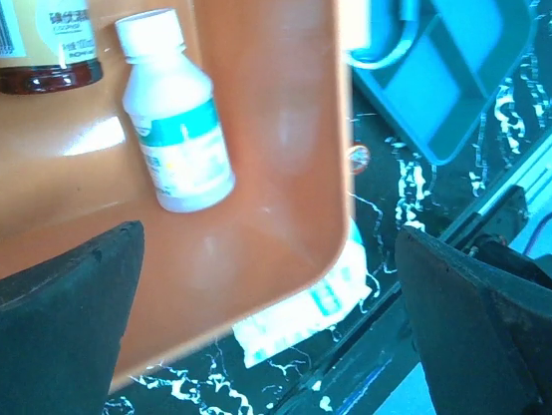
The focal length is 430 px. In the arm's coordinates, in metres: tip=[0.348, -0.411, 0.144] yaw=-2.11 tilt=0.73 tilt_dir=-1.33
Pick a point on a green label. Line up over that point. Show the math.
Green label: at (174, 130)
Spot straight below the gripper: (181, 162)
Gap right in the image ≈ -0.002 m
Gap up in the image ≈ 0.016 m
Image right, in the arm's axes = (cos(yaw), sin(yaw)) = (cos(-2.11), sin(-2.11)) = (-0.513, -0.858)
Image up, in the arm's axes = (-sin(yaw), cos(yaw)) = (0.858, -0.513)
Move = gap right × image right + gap up × image up = -0.002 × (-0.513, -0.858) + 0.016 × (0.858, -0.513) = (0.015, -0.006) m
Target = tip + move = (0.348, -0.411) + (0.015, -0.006) = (0.363, -0.417) m
Length of the move = √(0.015² + (-0.006)²) = 0.016 m
Lined up before the move (within 0.02 m)? 0.016 < 0.02, so yes
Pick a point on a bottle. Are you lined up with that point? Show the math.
Bottle: at (168, 105)
Spot straight below the gripper: (181, 162)
Gap right in the image ≈ -0.003 m
Gap up in the image ≈ 0.028 m
Image right, in the arm's axes = (cos(yaw), sin(yaw)) = (cos(-2.11), sin(-2.11)) = (-0.513, -0.858)
Image up, in the arm's axes = (-sin(yaw), cos(yaw)) = (0.858, -0.513)
Move = gap right × image right + gap up × image up = -0.003 × (-0.513, -0.858) + 0.028 × (0.858, -0.513) = (0.026, -0.012) m
Target = tip + move = (0.348, -0.411) + (0.026, -0.012) = (0.374, -0.423) m
Length of the move = √(0.026² + (-0.012)²) = 0.029 m
Lined up (within 0.02 m)? 0.029 ≥ 0.02, so no
